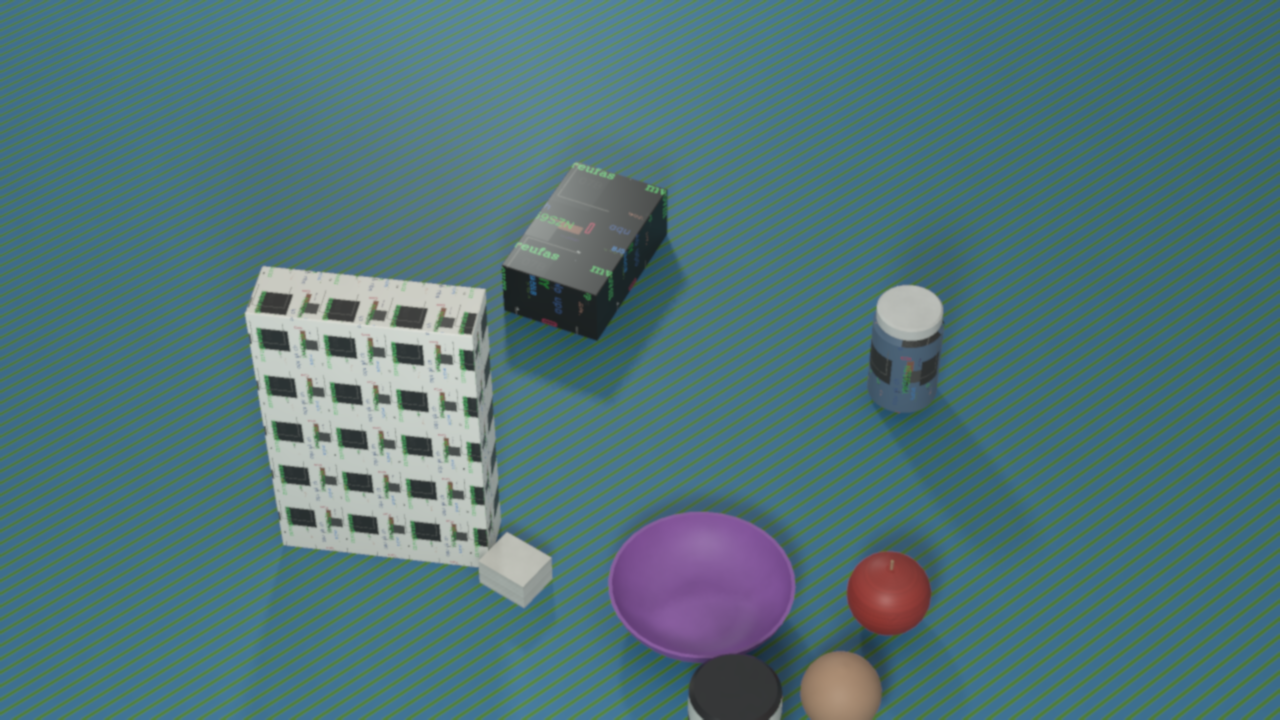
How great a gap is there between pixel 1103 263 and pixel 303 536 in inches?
32.76

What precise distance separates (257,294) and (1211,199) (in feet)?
3.357

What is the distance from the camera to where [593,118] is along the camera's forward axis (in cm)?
260.8

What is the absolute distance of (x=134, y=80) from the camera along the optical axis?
8.706ft

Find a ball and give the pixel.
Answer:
(841, 688)

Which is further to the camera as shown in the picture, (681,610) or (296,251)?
(296,251)

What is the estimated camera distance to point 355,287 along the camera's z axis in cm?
202.0

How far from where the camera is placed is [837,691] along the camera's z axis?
6.645 feet

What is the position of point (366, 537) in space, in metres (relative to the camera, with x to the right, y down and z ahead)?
(-0.239, 0.155, 2.185)

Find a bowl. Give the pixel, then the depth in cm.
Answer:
(701, 586), 217.2 cm

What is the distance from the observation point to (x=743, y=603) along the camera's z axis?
2.159 metres

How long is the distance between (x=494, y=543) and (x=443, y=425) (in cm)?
18.2

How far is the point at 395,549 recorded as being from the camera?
219.2 cm

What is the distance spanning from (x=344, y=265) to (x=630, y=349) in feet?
0.998

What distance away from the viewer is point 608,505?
224.2cm

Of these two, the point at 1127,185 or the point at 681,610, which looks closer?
the point at 681,610

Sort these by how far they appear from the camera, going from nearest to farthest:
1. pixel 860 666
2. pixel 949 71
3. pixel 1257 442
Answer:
pixel 860 666, pixel 1257 442, pixel 949 71

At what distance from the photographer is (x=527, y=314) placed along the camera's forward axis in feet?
7.877

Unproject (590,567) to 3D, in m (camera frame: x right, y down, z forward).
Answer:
(-0.043, 0.182, 2.193)
